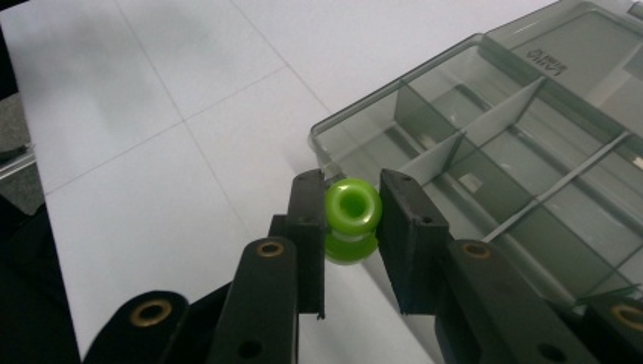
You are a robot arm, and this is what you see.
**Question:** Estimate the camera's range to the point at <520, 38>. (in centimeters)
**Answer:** It's about 24.2 cm away.

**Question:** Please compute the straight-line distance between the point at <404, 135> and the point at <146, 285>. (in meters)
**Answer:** Roughly 0.184 m.

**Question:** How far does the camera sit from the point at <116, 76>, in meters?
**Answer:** Maybe 0.278 m.

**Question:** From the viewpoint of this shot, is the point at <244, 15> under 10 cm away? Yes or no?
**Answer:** No

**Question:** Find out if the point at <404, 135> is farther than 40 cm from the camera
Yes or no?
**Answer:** No

